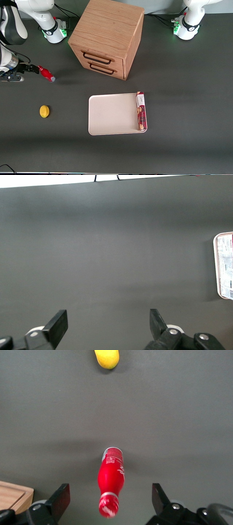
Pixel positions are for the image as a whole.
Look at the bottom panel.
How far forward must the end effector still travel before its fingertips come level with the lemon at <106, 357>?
Close to 13.8 cm.
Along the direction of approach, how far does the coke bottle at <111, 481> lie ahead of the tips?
5.4 cm from the fingertips.
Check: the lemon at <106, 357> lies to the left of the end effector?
Yes.
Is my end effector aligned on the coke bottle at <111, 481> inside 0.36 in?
No.
